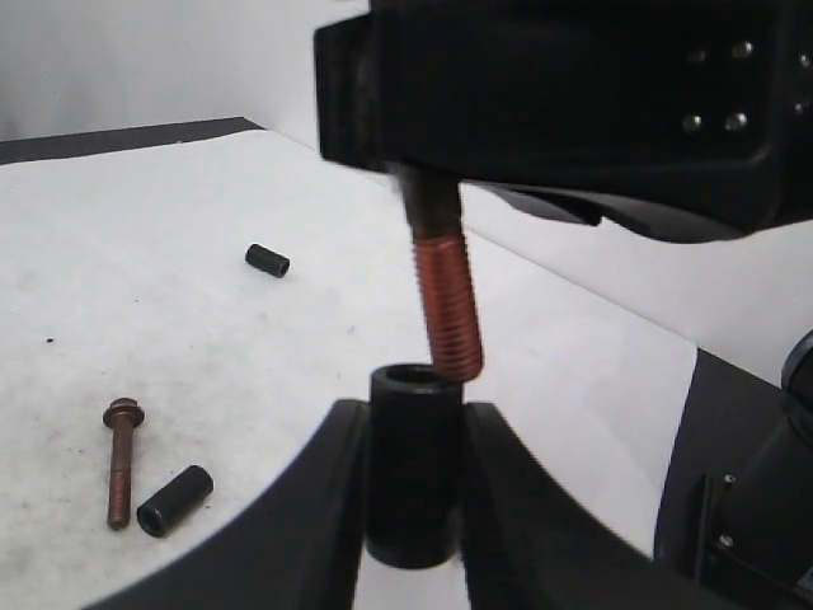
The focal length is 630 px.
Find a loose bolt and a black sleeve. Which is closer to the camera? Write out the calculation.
Loose bolt: pixel (121, 459), depth ≈ 31.2 cm
Black sleeve: pixel (416, 459), depth ≈ 10.6 cm
Compare the depths: 10.6 < 31.2
Closer: black sleeve
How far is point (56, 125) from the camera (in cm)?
101.9
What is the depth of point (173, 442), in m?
0.343
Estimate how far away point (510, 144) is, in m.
0.085
